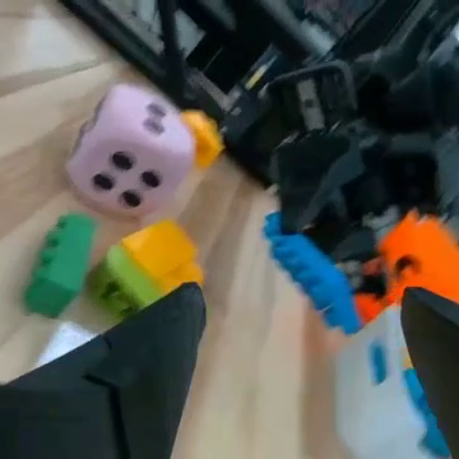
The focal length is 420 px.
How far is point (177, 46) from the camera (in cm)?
53.9
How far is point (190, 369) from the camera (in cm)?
9.5
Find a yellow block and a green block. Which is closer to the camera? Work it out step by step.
Yellow block: pixel (160, 246), depth ≈ 31.1 cm
Green block: pixel (61, 265), depth ≈ 24.2 cm
Comparison: 24.2 < 31.1
Closer to the camera: green block
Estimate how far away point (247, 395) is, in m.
0.32
